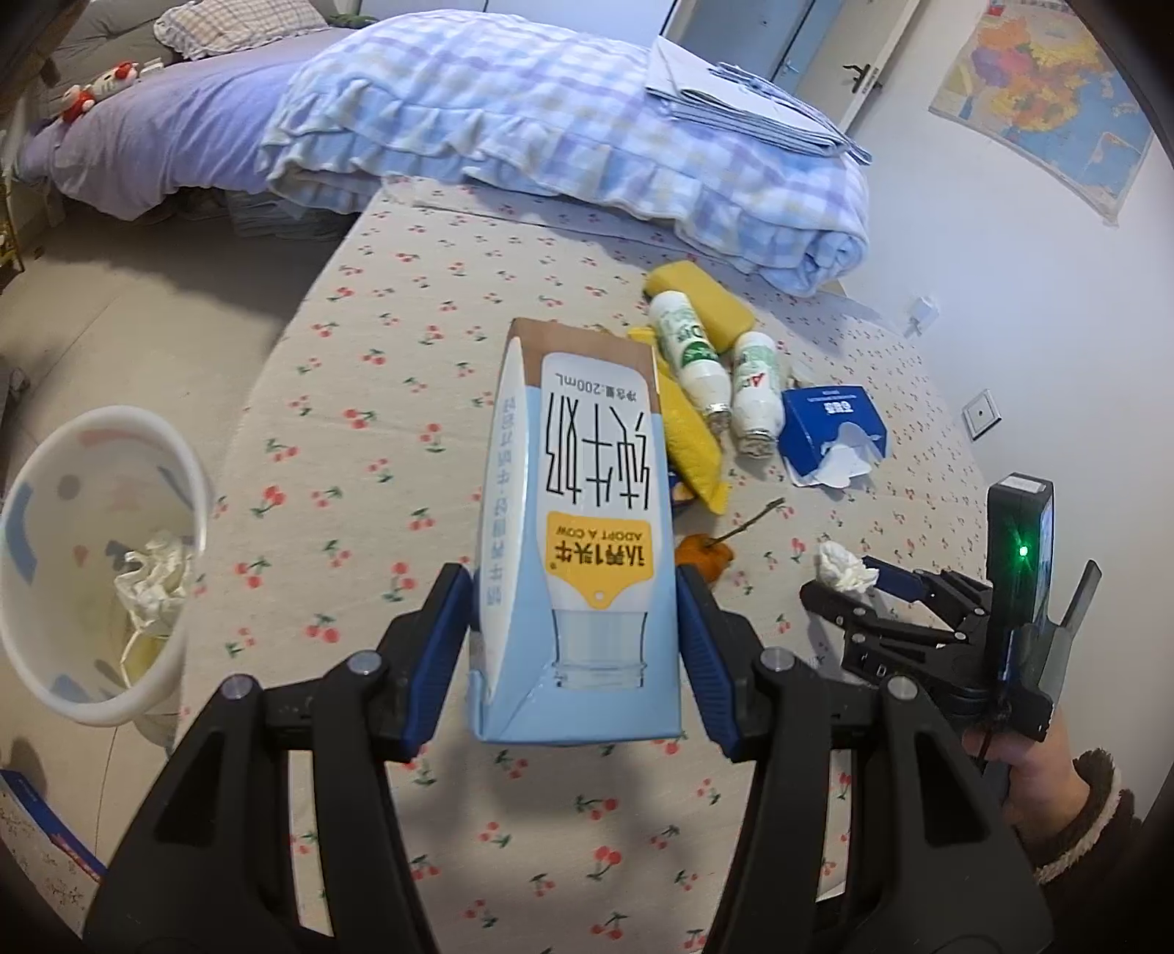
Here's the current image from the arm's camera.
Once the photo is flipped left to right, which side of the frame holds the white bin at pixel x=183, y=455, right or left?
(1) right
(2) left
1

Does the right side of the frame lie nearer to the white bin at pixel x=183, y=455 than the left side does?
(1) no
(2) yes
1

